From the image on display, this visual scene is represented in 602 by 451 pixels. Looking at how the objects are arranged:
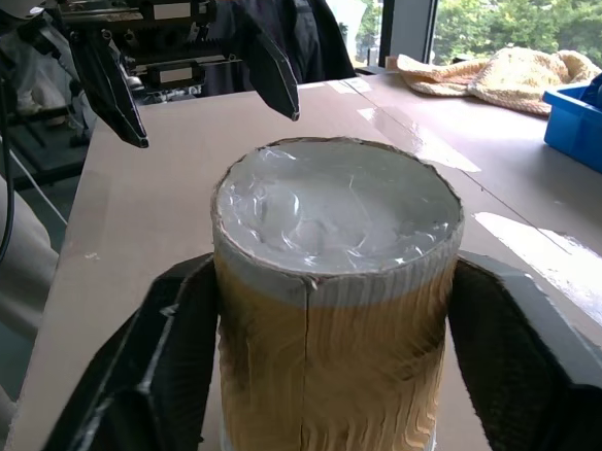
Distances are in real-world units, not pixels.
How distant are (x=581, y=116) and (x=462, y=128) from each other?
130mm

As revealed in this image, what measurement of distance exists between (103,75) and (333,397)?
0.174m

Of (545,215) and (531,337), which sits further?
(545,215)

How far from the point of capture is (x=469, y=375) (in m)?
0.084

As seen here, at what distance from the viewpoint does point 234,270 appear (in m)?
0.078

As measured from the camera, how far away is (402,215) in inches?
3.40

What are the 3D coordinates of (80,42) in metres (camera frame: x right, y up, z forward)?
(-0.104, 0.086, 0.186)

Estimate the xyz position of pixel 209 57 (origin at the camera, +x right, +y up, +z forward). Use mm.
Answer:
(-52, 97, 230)

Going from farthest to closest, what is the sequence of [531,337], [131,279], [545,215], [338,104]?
[338,104] > [545,215] > [131,279] > [531,337]

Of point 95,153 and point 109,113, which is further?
point 95,153

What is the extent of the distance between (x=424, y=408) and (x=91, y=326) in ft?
0.800

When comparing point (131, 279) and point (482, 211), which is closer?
point (131, 279)

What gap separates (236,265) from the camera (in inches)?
3.01

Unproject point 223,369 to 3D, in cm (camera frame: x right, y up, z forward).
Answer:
(-1.9, -3.4, 9.8)

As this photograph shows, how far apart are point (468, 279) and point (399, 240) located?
21 mm

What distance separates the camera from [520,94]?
0.539 metres

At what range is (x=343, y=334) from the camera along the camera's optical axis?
0.242ft

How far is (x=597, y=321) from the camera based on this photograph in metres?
0.265

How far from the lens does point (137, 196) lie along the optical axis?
0.393 metres

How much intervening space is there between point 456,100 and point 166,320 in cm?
59.3

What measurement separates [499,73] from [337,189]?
0.583 metres

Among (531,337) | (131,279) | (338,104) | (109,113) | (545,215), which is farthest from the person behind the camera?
(338,104)

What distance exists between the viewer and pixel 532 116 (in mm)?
523
